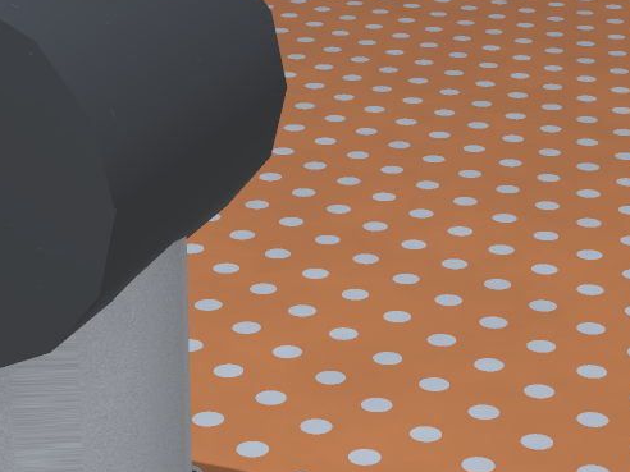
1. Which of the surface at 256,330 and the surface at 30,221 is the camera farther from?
The surface at 256,330.
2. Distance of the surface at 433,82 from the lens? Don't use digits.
One hundred seventeen centimetres.
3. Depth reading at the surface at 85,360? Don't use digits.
Forty-nine centimetres.
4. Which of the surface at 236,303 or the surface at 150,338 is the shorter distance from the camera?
The surface at 150,338.
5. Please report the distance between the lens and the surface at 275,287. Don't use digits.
Eighty-five centimetres.
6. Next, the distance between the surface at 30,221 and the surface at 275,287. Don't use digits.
Forty-one centimetres.
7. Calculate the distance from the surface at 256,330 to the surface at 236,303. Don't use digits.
Three centimetres.
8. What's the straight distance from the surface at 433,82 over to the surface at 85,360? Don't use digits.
Seventy-one centimetres.
